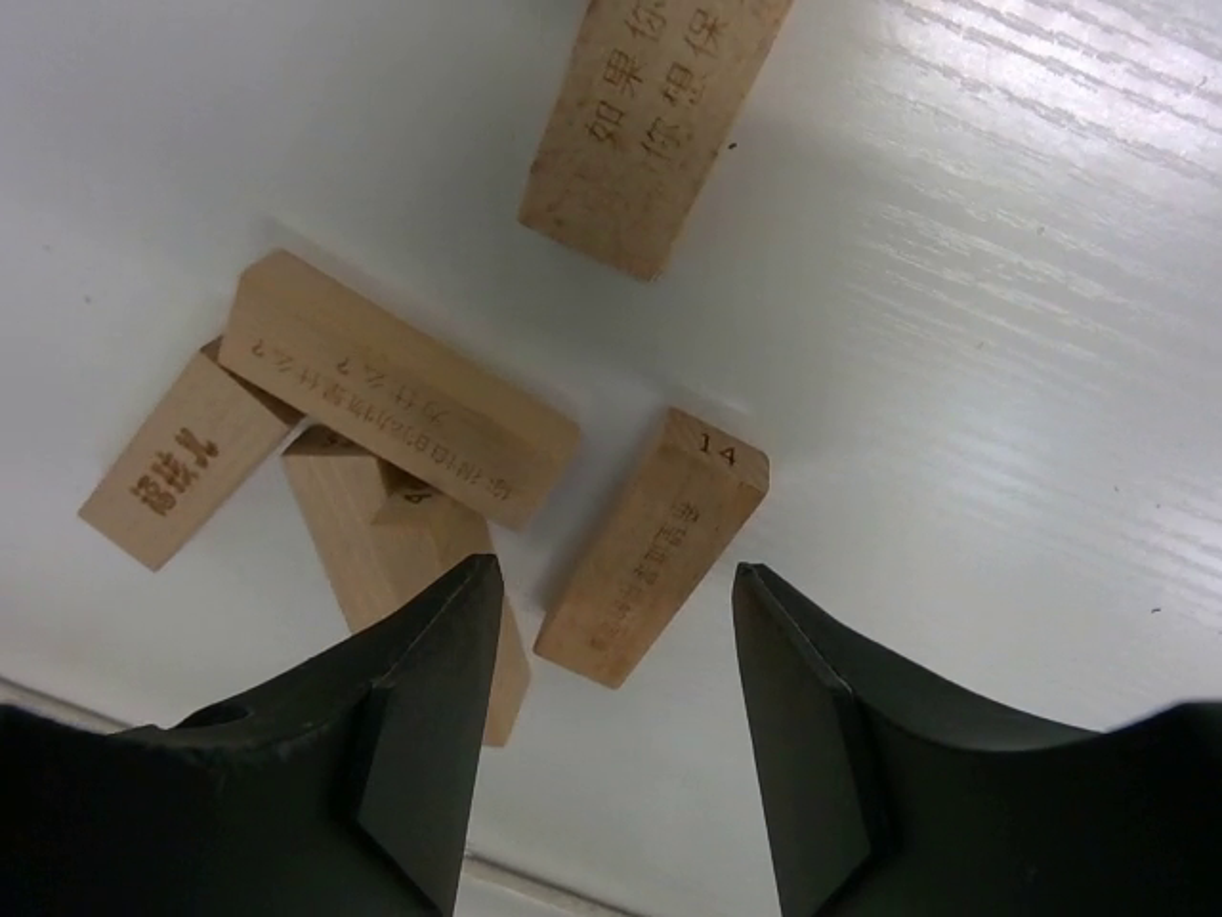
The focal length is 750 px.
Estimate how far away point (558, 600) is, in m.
0.186
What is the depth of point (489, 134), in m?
0.137
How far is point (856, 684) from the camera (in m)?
0.082
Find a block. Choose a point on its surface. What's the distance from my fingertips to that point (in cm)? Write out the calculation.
Where the fingertips would meet: at (610, 577), depth ≈ 14.9 cm
Block: at (697, 486), depth ≈ 15.5 cm
Ahead = object depth - fingertip depth = 15.5 - 14.9 = 0.6 cm
Right of the fingertips ≈ 1.8 cm
Down from the fingertips ≈ -1.8 cm
Distance = √(ahead² + right² + down²) = √(0.6² + 1.8² + (-1.8)²) = 2.6 cm
